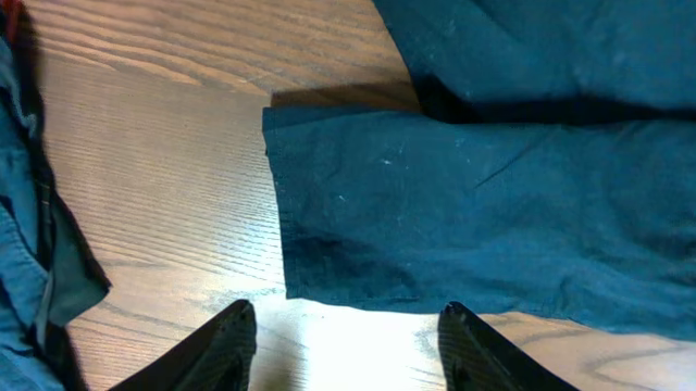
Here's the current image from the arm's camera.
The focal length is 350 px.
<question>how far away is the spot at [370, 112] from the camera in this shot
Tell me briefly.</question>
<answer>About 286 millimeters.</answer>
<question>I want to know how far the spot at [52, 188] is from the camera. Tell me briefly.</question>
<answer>The camera is 329 millimeters from the spot at [52, 188].</answer>
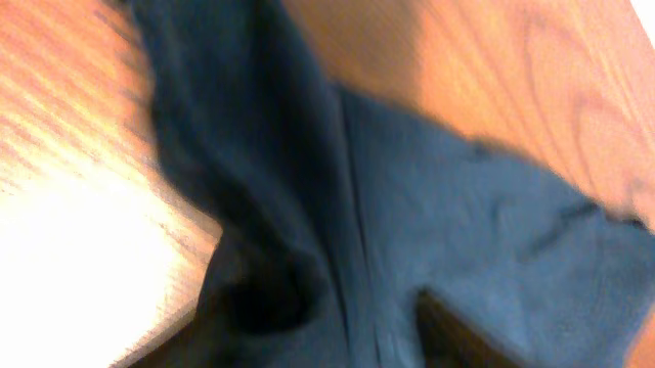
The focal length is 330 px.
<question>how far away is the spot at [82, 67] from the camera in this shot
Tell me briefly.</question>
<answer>About 142 millimeters.</answer>
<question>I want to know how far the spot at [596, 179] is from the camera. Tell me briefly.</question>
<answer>The camera is 284 millimeters from the spot at [596, 179].</answer>
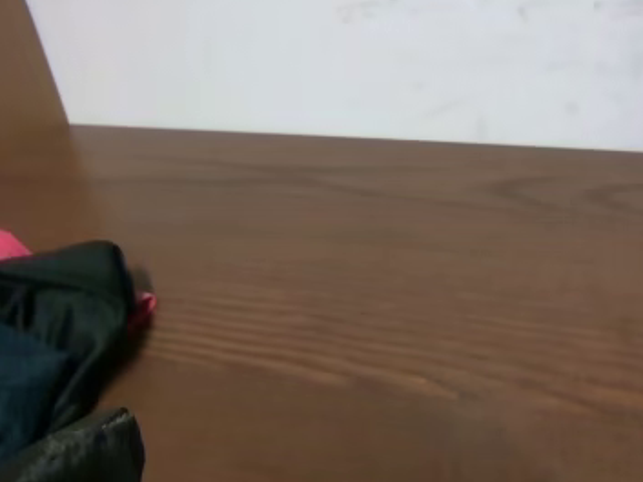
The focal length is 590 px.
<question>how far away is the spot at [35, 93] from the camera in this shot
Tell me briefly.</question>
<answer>About 729 millimeters.</answer>
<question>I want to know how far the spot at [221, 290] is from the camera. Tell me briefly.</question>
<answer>The camera is 436 millimeters from the spot at [221, 290].</answer>
